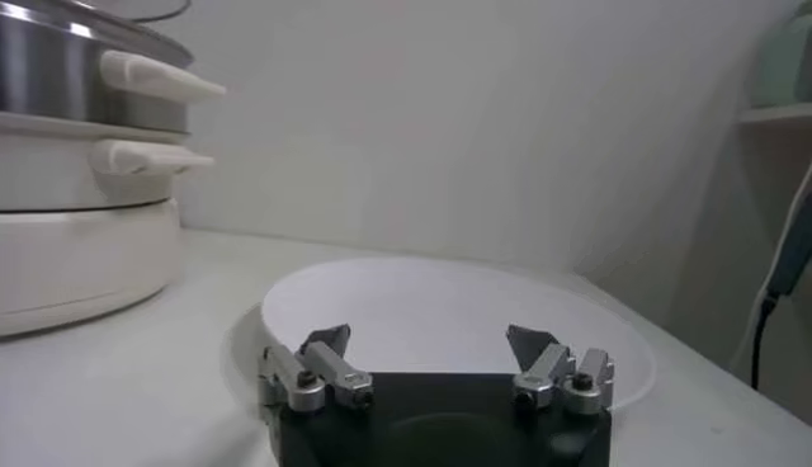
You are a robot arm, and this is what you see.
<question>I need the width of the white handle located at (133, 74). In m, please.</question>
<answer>Something like 0.025 meters.</answer>
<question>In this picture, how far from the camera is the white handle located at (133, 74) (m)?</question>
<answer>Its depth is about 0.286 meters.</answer>
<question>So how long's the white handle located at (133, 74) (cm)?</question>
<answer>It comes to about 9.3 centimeters.</answer>
